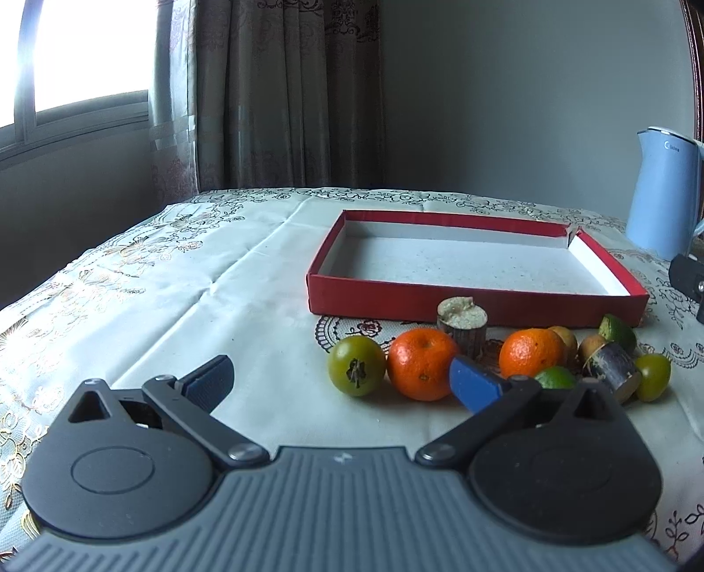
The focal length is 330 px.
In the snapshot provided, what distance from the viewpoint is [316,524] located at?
4.2 cm

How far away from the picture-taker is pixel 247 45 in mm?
636

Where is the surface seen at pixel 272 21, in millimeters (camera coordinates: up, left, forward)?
(717, 198, 691)

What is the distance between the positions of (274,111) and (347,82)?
0.424m

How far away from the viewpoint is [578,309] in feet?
0.695

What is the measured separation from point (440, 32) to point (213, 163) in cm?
97.9

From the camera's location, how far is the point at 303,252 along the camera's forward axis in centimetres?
36.2

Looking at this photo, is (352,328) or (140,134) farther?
(140,134)

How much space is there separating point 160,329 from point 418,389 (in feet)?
0.662

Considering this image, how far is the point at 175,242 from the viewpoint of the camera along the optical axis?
1.324 feet

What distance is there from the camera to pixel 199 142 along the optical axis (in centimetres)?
67.1

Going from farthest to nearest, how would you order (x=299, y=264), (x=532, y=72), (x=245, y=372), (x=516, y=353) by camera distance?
(x=532, y=72), (x=299, y=264), (x=245, y=372), (x=516, y=353)

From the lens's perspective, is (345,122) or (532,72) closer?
(532,72)

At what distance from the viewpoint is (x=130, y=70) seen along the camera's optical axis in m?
0.612

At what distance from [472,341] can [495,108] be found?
110.1cm

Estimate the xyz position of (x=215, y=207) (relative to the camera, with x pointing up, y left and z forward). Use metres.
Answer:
(0.126, 0.226, 0.545)

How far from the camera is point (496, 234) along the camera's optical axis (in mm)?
379

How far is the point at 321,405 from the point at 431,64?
1.286 m

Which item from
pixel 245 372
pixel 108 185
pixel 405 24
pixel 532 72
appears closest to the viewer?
pixel 245 372

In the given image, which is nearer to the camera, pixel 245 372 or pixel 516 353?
pixel 516 353

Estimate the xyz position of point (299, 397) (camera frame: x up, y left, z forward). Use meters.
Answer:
(-0.069, 0.025, 0.179)

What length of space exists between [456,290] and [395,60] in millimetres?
1261

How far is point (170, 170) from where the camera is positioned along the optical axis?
70.5 centimetres
